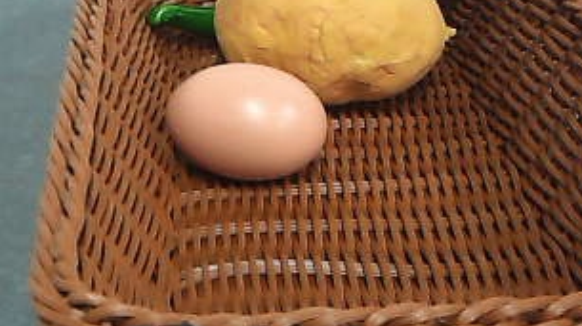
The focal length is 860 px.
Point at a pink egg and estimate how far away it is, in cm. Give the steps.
Location: (247, 122)
Edges: (166, 121), (327, 121)
Apparent size = 327 - 166 = 161 px
Actual size ≈ 5.9 cm
Depth = focal length · actual size / apparent size = 860 · 5.9 / 161 = 31.5 cm
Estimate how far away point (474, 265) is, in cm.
28.6
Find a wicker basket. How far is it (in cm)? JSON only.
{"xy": [518, 237], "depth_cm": 29.5}
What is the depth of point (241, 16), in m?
0.35
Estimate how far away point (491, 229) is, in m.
0.30
